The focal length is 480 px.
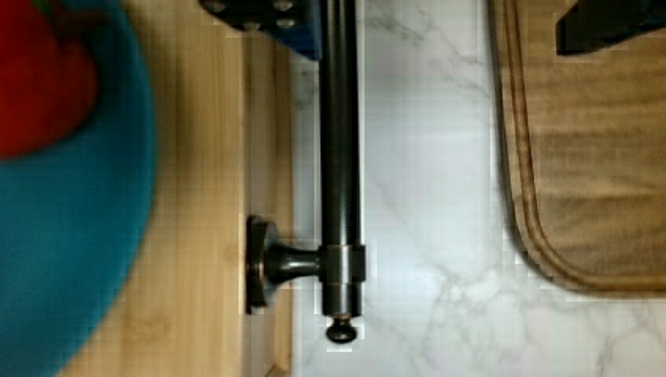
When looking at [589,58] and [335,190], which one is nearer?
[335,190]

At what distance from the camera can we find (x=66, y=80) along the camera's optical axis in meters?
0.180

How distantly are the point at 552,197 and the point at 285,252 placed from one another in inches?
7.05

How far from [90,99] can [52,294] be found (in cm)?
8.4

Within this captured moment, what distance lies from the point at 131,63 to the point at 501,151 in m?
0.238

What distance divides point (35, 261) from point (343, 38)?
0.180 m

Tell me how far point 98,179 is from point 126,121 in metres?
0.029

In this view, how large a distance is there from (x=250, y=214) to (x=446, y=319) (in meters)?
0.162

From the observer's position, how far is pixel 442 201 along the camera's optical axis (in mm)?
333

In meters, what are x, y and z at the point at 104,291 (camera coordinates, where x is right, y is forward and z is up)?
(-0.094, 0.194, -0.043)

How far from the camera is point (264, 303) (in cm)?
24.4

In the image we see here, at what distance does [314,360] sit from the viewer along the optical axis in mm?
332

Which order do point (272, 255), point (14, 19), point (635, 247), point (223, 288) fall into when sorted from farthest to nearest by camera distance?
point (635, 247), point (272, 255), point (223, 288), point (14, 19)

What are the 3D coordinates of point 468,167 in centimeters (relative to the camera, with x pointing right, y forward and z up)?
(8.8, 33.3, 1.1)

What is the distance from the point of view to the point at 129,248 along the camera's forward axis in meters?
0.193

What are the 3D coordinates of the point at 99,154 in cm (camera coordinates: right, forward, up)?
(-10.4, 20.9, 1.2)

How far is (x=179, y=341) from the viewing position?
0.210 meters

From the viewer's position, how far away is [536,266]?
1.064ft

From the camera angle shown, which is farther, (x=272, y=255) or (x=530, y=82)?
(x=530, y=82)

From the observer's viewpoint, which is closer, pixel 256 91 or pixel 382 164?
pixel 256 91

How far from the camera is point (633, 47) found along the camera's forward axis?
0.316 meters

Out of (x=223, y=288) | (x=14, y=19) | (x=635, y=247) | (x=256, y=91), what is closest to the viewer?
(x=14, y=19)

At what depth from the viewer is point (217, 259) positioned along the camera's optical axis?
0.692 feet
